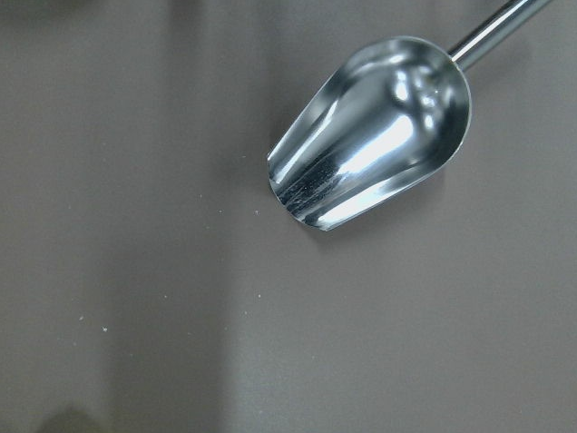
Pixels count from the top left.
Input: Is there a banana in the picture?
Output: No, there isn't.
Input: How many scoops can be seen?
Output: One
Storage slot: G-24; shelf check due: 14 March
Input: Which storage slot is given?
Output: G-24
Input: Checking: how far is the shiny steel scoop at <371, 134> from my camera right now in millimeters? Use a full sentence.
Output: From the viewpoint of this photo, the shiny steel scoop at <371, 134> is 295 mm away.
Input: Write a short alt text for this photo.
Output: A shiny metal scoop lies on a plain grey surface with a few pale specks.
